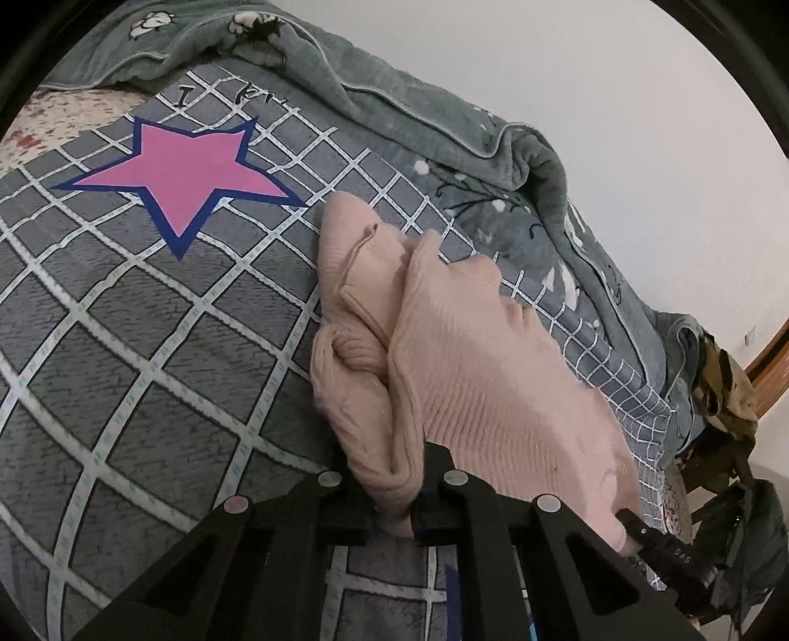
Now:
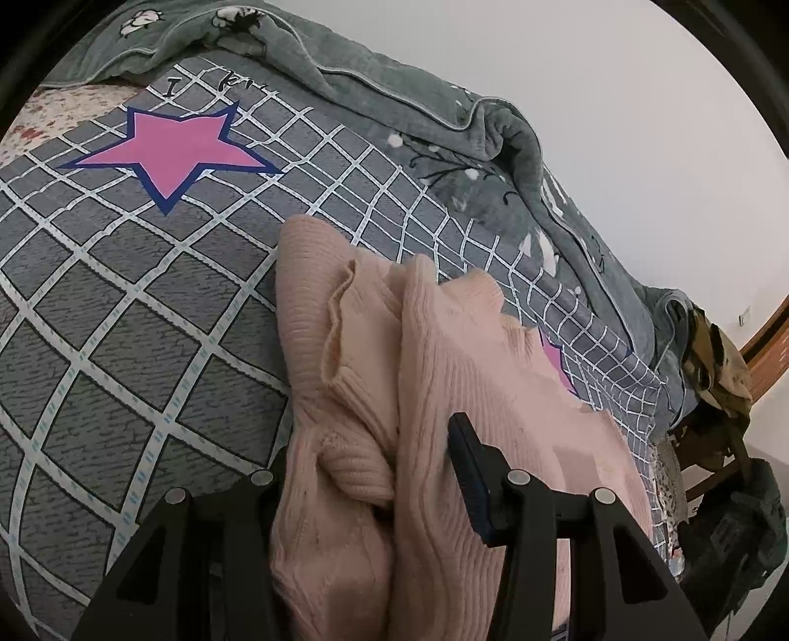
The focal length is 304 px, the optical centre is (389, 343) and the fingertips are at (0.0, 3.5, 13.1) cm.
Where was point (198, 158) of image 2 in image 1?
[214, 182]
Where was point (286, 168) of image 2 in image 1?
[311, 200]
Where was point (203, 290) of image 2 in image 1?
[234, 364]
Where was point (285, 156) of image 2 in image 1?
[308, 184]
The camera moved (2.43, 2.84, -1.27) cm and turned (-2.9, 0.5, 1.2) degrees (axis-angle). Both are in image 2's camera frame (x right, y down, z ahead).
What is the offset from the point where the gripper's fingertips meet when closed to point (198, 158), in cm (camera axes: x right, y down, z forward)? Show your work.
Match in image 1: (214, 182)
Lens distortion: too large to triangulate
Depth by eye ≈ 16.4 cm
Right of the camera ≈ -14.5 cm
Down from the camera ≈ -14.1 cm
From the fingertips = (right, down, depth) − fingertips = (-14.5, -14.1, 16.4) − (0.0, 3.5, 13.1) = (-14.5, -17.6, 3.3) cm
Would closing now pinch that exact spot? no
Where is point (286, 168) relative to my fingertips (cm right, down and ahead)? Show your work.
Match in image 1: (311, 200)
Lens distortion: too large to triangulate
Depth by eye ≈ 22.0 cm
Right of the camera ≈ -8.9 cm
Down from the camera ≈ -15.1 cm
From the fingertips = (right, down, depth) − fingertips = (-8.9, -15.1, 22.0) − (0.0, 3.5, 13.1) = (-8.9, -18.6, 8.9) cm
Would closing now pinch that exact spot? no
